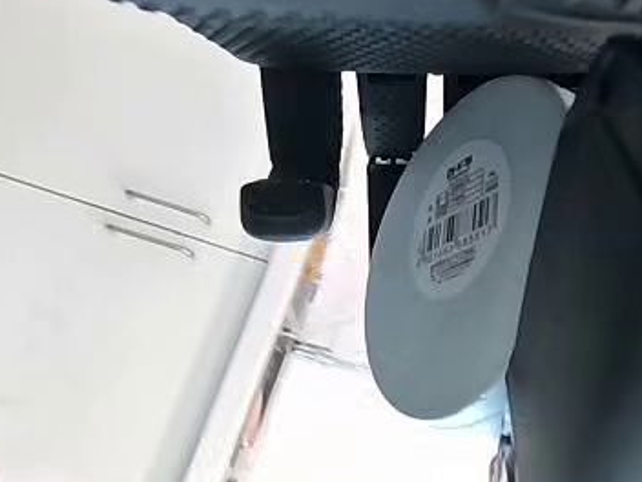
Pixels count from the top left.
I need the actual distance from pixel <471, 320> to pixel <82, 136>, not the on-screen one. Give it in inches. 38.7
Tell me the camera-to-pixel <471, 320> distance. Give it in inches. 3.2
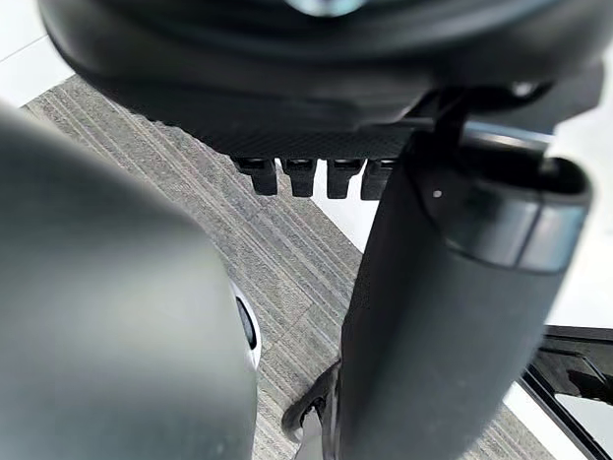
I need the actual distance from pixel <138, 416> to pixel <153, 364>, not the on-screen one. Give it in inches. 0.7
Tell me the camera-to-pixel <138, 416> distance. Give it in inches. 3.3
